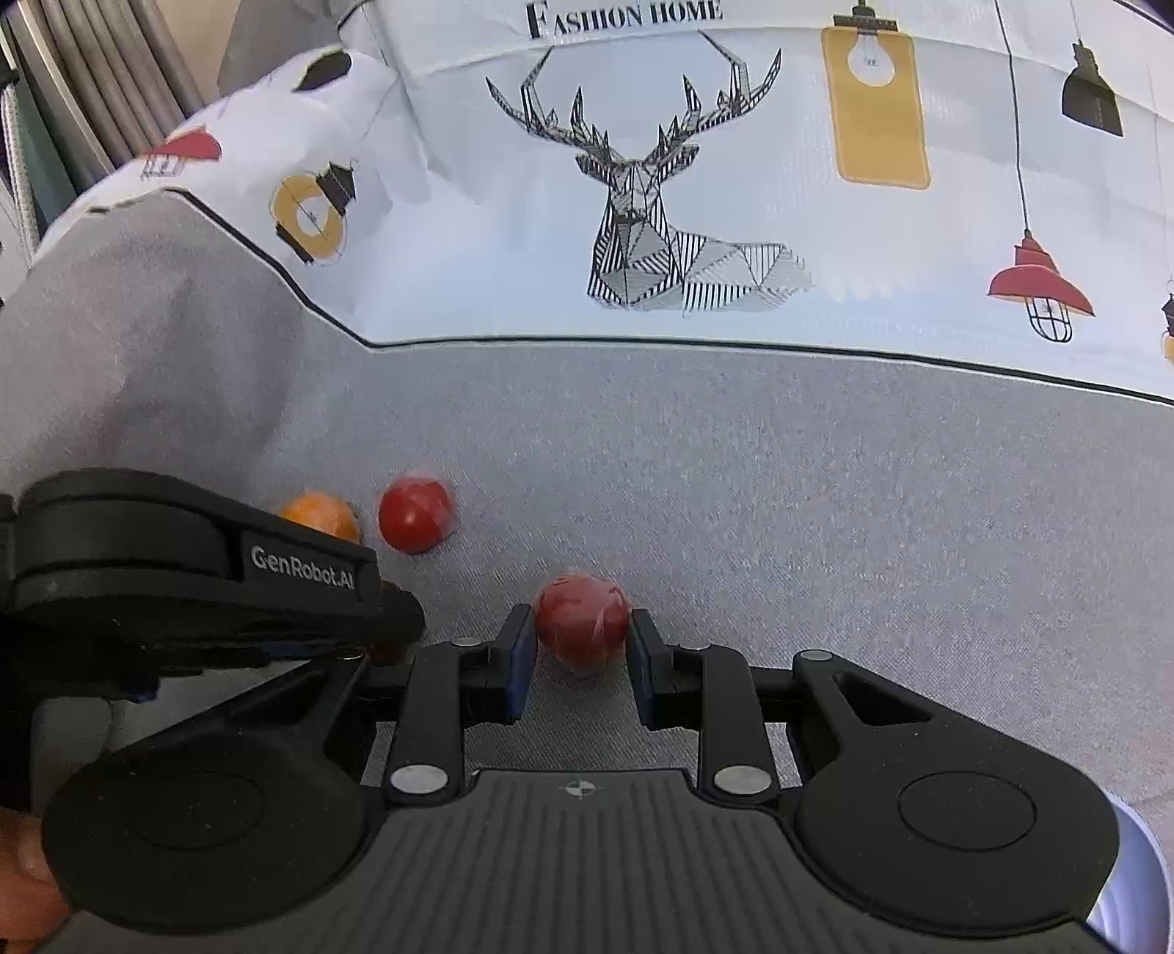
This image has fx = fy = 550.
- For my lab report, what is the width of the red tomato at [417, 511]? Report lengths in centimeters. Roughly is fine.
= 3
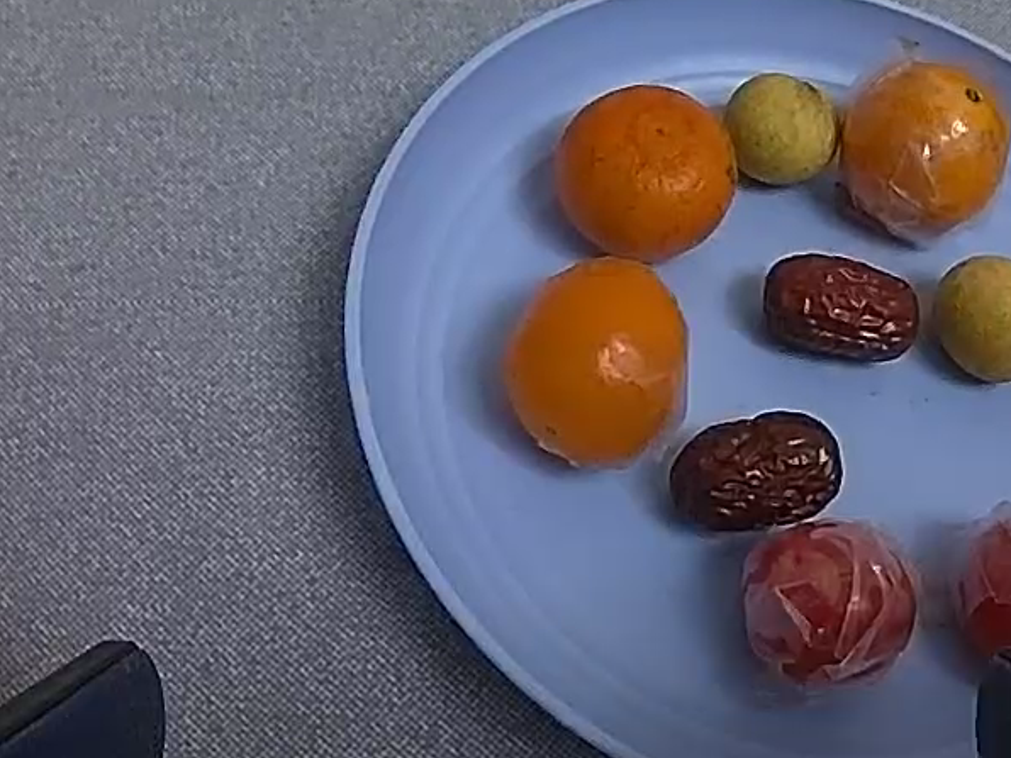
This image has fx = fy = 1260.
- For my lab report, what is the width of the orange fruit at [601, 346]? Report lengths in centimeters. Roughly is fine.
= 3
